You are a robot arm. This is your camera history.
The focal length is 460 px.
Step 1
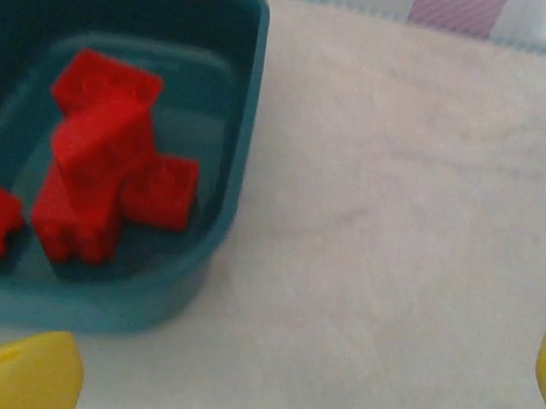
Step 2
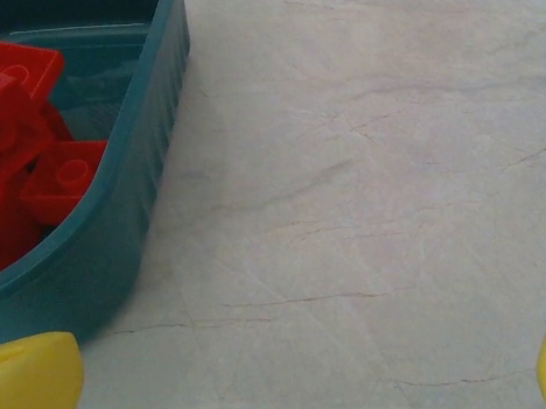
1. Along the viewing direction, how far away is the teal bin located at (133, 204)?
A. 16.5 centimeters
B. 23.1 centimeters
A
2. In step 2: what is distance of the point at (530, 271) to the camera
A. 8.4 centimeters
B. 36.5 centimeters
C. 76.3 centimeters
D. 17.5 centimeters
D
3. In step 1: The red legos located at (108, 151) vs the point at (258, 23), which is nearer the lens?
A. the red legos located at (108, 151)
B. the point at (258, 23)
A
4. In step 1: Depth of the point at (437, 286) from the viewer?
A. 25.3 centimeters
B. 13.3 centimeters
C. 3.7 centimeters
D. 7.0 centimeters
A
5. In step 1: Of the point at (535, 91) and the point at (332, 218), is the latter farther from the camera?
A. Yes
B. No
B
